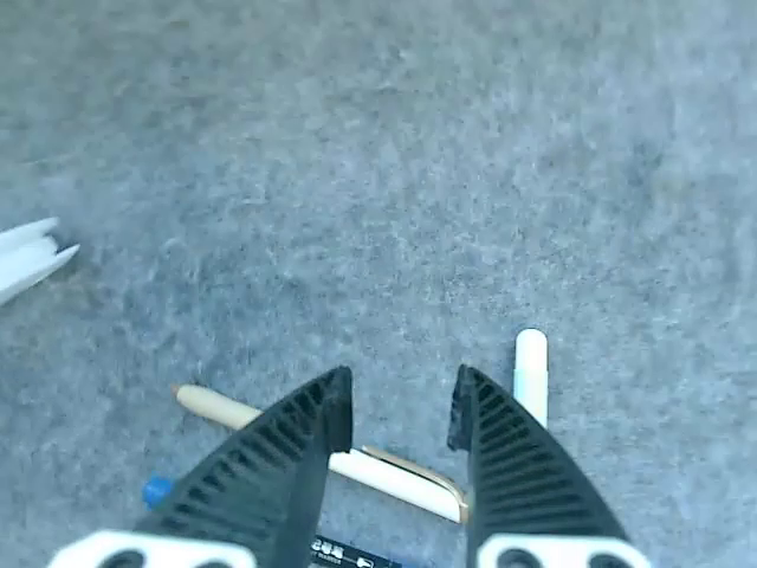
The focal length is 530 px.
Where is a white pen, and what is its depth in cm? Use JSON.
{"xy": [531, 368], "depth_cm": 19.5}
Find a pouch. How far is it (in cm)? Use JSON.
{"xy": [30, 260], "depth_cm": 23.7}
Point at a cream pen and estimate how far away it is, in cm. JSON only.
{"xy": [218, 408], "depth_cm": 22.4}
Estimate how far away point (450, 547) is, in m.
0.210
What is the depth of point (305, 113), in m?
0.227
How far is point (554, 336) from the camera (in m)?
0.203
